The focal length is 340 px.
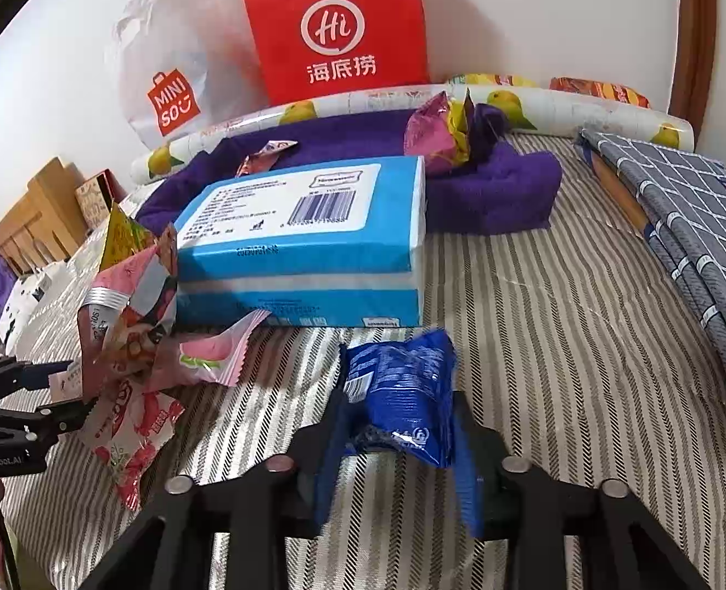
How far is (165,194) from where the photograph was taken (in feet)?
0.982

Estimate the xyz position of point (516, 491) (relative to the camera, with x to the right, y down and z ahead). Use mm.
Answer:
(35, 46, 64)

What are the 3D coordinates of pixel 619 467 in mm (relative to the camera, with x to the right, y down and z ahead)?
(107, 72, 98)

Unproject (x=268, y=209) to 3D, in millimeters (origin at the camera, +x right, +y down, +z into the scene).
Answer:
(-50, -45, 169)

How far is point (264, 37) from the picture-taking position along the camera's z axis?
0.351 metres

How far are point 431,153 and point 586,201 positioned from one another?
140mm

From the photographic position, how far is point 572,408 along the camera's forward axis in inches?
4.85

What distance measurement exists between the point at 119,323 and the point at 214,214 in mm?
83

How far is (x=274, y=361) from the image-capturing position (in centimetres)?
17.2

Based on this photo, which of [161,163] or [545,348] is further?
[161,163]

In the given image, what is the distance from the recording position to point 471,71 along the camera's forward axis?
0.438m

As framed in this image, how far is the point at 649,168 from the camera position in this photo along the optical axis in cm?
19.8

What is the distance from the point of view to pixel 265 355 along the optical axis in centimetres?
17.6

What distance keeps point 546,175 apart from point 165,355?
0.820ft

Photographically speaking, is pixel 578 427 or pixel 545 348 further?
pixel 545 348

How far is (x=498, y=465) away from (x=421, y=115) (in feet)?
0.863

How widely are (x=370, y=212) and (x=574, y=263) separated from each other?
13.8 centimetres

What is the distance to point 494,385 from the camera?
0.140m

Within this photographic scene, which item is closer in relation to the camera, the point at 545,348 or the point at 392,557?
the point at 392,557

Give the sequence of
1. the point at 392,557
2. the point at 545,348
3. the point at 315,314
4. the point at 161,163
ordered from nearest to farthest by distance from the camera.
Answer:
the point at 392,557 → the point at 545,348 → the point at 315,314 → the point at 161,163

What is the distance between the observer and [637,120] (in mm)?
284

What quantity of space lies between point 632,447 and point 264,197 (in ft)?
0.734

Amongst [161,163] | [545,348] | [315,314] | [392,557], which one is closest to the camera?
[392,557]
